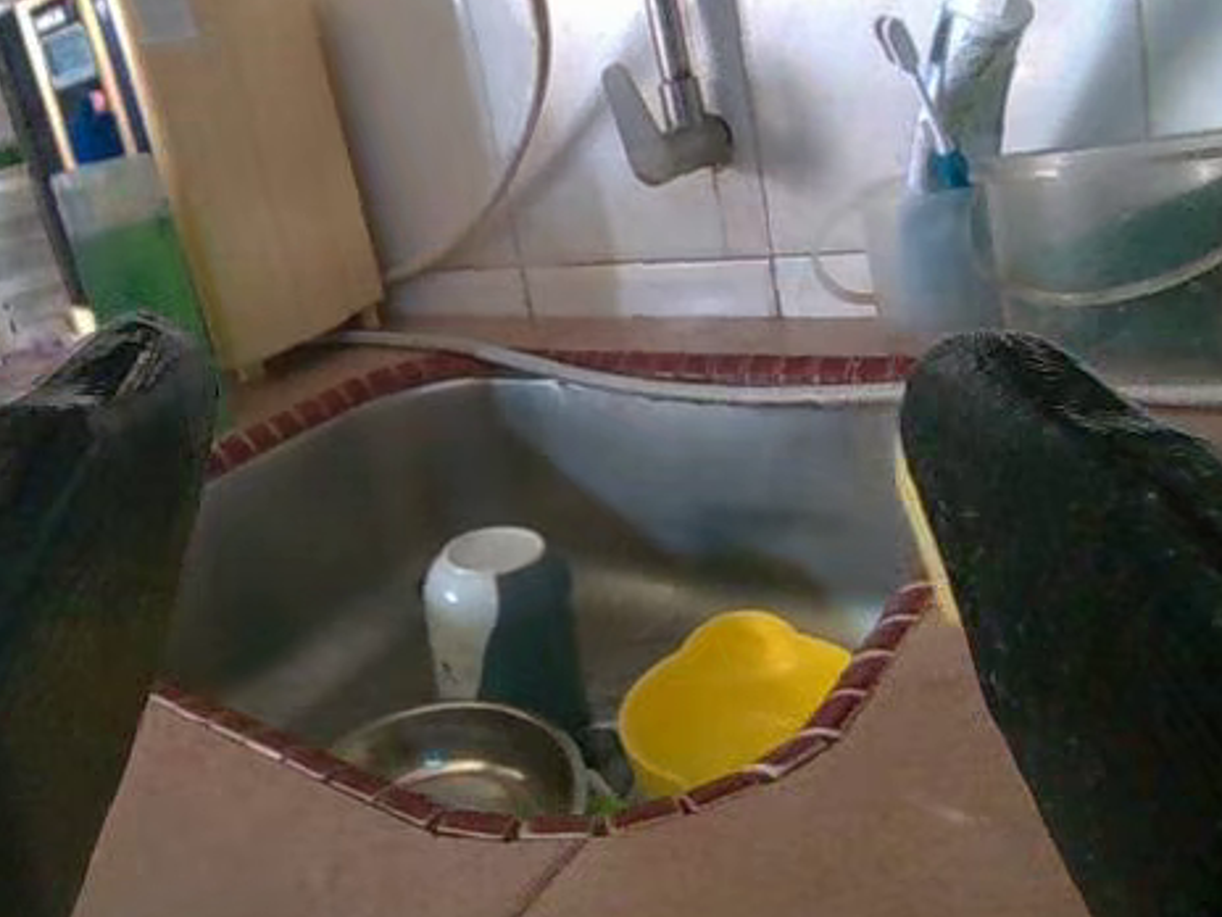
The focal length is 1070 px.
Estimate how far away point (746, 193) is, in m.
0.616
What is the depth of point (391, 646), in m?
0.650
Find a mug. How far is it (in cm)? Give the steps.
Position in the image: (493, 594)
Edge pixels: (488, 528), (513, 705)
Size in pixels = √((513 − 488)² + (705 − 528)²) = 179 px
Real size ≈ 9.1 cm
Depth = focal length × real size / size in pixels = 1070 × 9.1 / 179 = 54.4 cm
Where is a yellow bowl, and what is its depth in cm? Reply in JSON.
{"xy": [746, 681], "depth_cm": 47.8}
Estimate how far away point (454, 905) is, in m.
0.242
